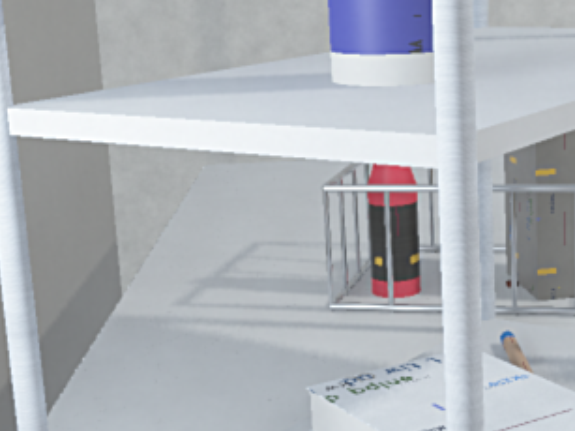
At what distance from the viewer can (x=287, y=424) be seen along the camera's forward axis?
0.83m

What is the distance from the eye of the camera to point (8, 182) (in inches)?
23.50

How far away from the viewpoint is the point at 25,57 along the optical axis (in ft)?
4.60

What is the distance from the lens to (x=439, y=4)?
0.43 m

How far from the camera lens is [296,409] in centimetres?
85.7

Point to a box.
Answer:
(555, 214)

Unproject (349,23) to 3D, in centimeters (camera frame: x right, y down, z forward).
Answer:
(3.0, -9.3, 60.5)

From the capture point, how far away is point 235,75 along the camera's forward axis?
2.235 feet

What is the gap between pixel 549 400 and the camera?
0.73 metres

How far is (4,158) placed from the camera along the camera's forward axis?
0.59m

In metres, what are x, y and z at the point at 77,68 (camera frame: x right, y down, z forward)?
(-0.270, -0.191, 1.658)
